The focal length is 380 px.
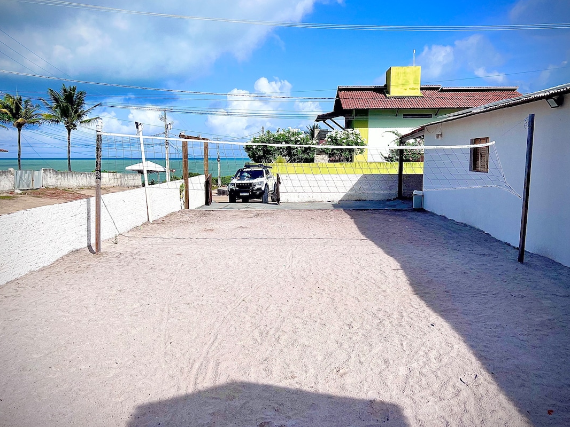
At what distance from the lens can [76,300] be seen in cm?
520

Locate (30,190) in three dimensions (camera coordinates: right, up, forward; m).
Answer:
(-16.02, 1.47, 24.00)

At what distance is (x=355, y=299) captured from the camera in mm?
5265

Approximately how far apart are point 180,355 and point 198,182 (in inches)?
548

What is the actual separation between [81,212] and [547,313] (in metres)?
8.05

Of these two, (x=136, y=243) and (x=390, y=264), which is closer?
(x=390, y=264)

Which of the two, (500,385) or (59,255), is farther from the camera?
(59,255)

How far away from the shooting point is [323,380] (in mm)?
3373

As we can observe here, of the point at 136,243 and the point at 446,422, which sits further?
the point at 136,243

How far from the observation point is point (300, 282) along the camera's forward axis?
6.04 m

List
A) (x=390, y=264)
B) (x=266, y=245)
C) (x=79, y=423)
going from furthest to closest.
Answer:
1. (x=266, y=245)
2. (x=390, y=264)
3. (x=79, y=423)

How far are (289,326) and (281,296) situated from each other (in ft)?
3.28

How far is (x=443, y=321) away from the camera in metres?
4.52

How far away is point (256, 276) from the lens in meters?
6.36

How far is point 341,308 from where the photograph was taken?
16.3 ft

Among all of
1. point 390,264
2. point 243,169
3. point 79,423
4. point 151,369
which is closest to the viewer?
point 79,423

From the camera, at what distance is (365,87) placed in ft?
81.4

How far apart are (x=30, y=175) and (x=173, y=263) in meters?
22.4

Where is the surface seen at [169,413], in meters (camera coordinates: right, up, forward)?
(-0.88, -1.52, 2.95)

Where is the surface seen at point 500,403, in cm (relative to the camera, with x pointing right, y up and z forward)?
(168, -148, 306)

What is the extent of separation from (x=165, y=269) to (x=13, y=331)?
266 centimetres

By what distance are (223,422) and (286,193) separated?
16.4m

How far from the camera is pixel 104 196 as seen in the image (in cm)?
919
